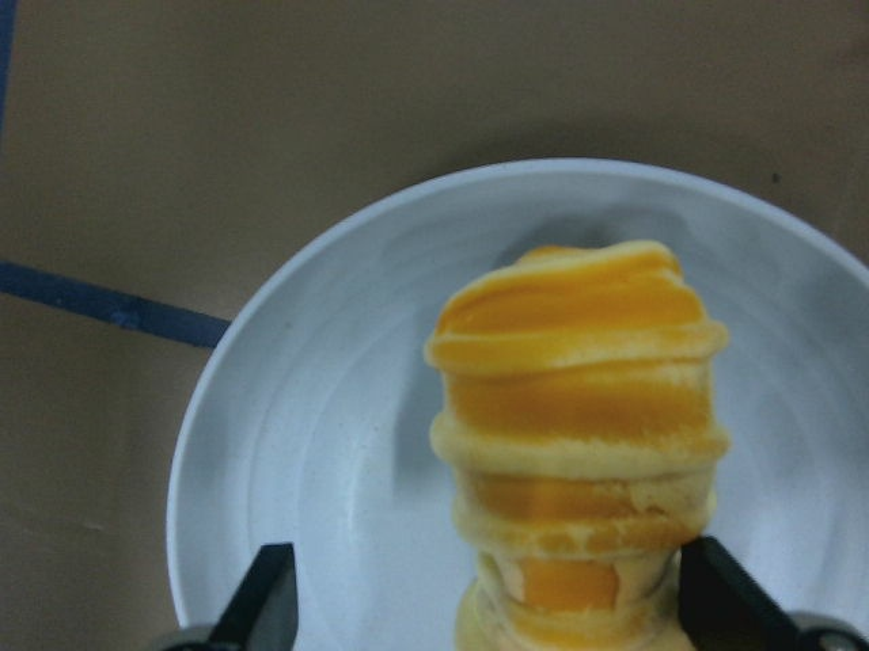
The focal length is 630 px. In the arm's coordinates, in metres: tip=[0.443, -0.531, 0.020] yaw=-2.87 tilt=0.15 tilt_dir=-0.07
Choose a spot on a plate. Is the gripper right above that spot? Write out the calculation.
Plate: pixel (303, 441)
Going straight down, the gripper lands at: (483, 552)
Error right in the image ~ -0.051 m
Error up in the image ~ 0.025 m
Image right, in the arm's axes = (cos(yaw), sin(yaw)) = (cos(-2.87), sin(-2.87)) = (-0.963, -0.268)
Image up, in the arm's axes = (-sin(yaw), cos(yaw)) = (0.268, -0.963)
Move = error right * image right + error up * image up = -0.051 * (-0.963, -0.268) + 0.025 * (0.268, -0.963) = (0.056, -0.010) m
Target = tip + move = (0.443, -0.531) + (0.056, -0.010) = (0.499, -0.541) m
Length of the move = sqrt(0.056**2 + (-0.010)**2) = 0.057 m
Lined up (within 0.02 m)? 0.057 >= 0.02, so no
